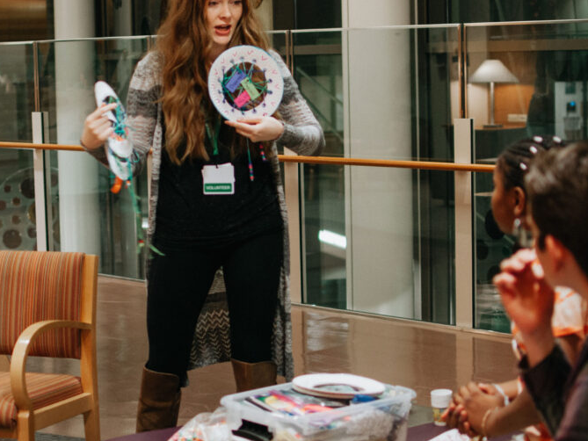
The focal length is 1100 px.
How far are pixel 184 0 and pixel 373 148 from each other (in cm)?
327

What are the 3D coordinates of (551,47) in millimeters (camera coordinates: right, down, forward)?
(1294, -870, 5633)

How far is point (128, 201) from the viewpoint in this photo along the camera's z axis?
7.96 metres

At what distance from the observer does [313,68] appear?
6497mm

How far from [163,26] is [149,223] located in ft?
1.93

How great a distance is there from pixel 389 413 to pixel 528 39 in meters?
3.45

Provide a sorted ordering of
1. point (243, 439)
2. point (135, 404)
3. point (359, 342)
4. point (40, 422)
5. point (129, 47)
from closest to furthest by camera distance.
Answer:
point (243, 439) < point (40, 422) < point (135, 404) < point (359, 342) < point (129, 47)

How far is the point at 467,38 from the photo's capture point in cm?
586

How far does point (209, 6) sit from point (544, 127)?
3.08 meters

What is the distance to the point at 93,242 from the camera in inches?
320

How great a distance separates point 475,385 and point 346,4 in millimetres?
5614

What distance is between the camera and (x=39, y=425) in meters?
3.13

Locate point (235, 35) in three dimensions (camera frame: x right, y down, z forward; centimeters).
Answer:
(-17, -54, 321)

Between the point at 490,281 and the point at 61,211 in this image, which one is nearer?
the point at 490,281

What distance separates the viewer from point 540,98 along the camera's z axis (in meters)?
5.80

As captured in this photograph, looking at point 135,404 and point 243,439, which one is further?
point 135,404

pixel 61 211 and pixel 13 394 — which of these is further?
pixel 61 211

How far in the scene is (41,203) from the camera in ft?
26.7

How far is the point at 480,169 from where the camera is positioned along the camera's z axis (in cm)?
582

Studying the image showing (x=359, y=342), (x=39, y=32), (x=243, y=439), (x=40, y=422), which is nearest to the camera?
(x=243, y=439)

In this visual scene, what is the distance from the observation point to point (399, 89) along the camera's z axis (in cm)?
620

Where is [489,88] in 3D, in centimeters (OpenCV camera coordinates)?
(102, -69, 585)

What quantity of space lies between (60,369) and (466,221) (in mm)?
2278
